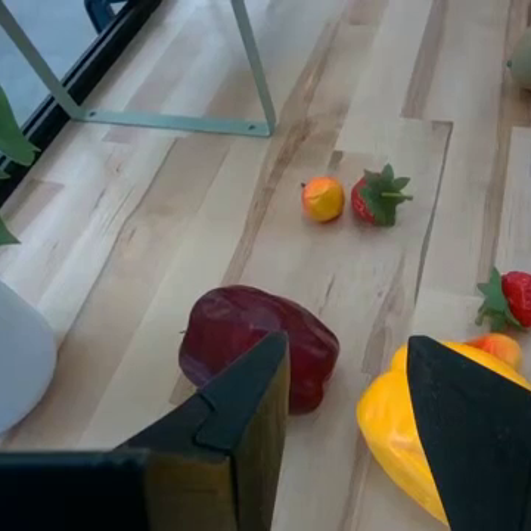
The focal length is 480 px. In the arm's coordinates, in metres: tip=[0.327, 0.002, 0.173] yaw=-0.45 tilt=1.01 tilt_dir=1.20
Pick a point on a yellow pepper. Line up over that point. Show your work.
Yellow pepper: at (391, 419)
Going straight down, the gripper lands at: (364, 506)
Offset right in the picture: about 0.014 m
Offset up in the picture: about 0.022 m
Picture right, in the arm's axes = (cos(yaw), sin(yaw)) = (cos(-0.45), sin(-0.45)) = (0.900, -0.435)
Picture up, in the arm's axes = (-sin(yaw), cos(yaw)) = (0.435, 0.900)
Move = offset right * picture right + offset up * picture up = 0.014 * (0.900, -0.435) + 0.022 * (0.435, 0.900) = (0.022, 0.014) m
Target = tip + move = (0.327, 0.002) + (0.022, 0.014) = (0.349, 0.016) m
Length of the move = sqrt(0.022^2 + 0.014^2) = 0.026 m
Lined up before the move (within 0.02 m)? 0.026 >= 0.02, so no
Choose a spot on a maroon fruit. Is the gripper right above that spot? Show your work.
Maroon fruit: at (230, 322)
Going straight down, the gripper lands at: (364, 506)
Offset right in the picture: about -0.062 m
Offset up in the picture: about 0.075 m
Picture right, in the arm's axes = (cos(yaw), sin(yaw)) = (cos(-0.45), sin(-0.45)) = (0.900, -0.435)
Picture up, in the arm's axes = (-sin(yaw), cos(yaw)) = (0.435, 0.900)
Move = offset right * picture right + offset up * picture up = -0.062 * (0.900, -0.435) + 0.075 * (0.435, 0.900) = (-0.023, 0.094) m
Target = tip + move = (0.327, 0.002) + (-0.023, 0.094) = (0.304, 0.096) m
Length of the move = sqrt((-0.023)^2 + 0.094^2) = 0.097 m
Lined up (within 0.02 m)? 0.097 >= 0.02, so no
